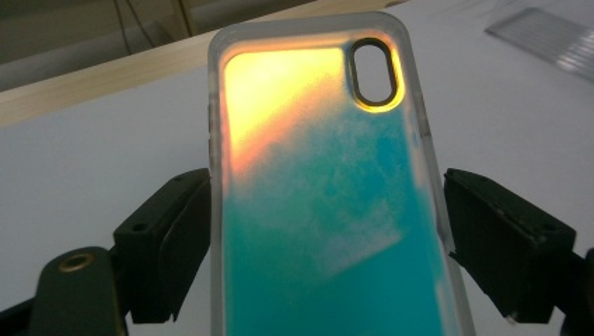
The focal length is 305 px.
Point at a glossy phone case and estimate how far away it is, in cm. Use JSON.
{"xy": [329, 210], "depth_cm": 8.5}
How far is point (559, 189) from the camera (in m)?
0.208
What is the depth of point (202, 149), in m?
0.235
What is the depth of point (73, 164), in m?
0.226
